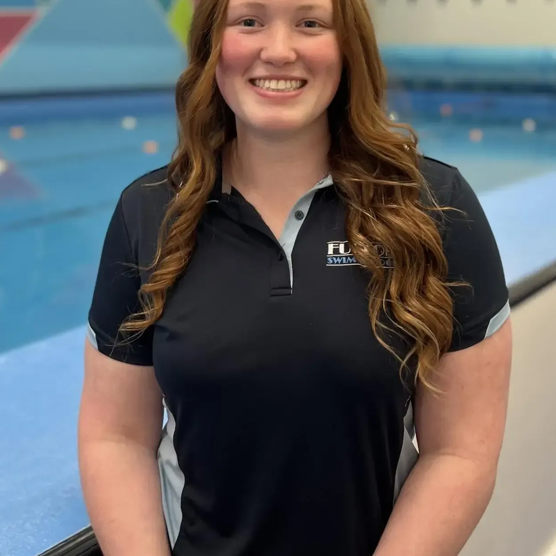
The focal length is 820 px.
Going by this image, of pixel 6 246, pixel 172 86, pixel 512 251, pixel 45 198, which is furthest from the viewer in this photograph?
pixel 172 86

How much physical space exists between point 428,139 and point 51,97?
3.30m

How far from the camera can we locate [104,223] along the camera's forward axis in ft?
11.8

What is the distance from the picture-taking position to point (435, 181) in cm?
76

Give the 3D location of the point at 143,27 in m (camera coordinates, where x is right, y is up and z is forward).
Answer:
(-1.32, 2.46, 8.00)

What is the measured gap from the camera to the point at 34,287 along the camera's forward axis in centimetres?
282

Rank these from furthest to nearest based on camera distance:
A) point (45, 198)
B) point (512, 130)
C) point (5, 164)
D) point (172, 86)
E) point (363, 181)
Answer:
point (172, 86) → point (512, 130) → point (5, 164) → point (45, 198) → point (363, 181)

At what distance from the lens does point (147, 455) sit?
0.81 m

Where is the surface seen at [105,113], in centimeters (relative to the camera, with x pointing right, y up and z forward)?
(-154, 147, 727)

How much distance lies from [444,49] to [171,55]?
2.73m

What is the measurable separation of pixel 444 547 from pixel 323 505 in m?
0.11

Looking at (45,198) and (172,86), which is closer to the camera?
(45,198)

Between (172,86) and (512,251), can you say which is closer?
(512,251)

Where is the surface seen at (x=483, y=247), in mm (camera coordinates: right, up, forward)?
(183, 28, 738)

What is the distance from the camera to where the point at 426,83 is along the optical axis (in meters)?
8.07

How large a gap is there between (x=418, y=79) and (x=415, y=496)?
7.71 m

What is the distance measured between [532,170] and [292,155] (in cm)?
427

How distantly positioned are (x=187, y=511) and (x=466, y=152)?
4.97m

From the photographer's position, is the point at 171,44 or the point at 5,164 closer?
the point at 5,164

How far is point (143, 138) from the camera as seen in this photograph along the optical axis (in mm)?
5919

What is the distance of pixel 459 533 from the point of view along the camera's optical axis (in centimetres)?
75

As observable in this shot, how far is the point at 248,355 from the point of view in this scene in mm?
695

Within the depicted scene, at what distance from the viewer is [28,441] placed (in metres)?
0.98
